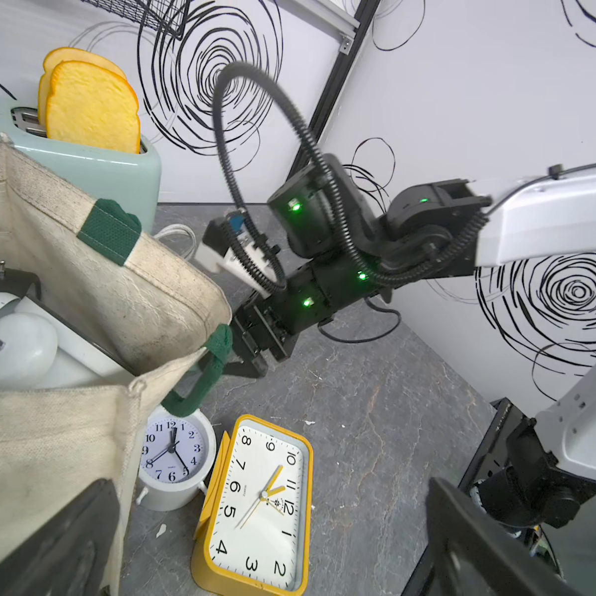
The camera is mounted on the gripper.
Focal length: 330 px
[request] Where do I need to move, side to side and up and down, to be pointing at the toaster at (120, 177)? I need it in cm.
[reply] 19.8cm to the left, 2.7cm up
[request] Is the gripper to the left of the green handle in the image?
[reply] no
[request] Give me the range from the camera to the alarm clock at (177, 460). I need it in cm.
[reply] 32.8cm
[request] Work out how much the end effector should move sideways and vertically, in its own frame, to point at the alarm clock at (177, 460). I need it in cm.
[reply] 9.3cm to the left, 19.1cm down
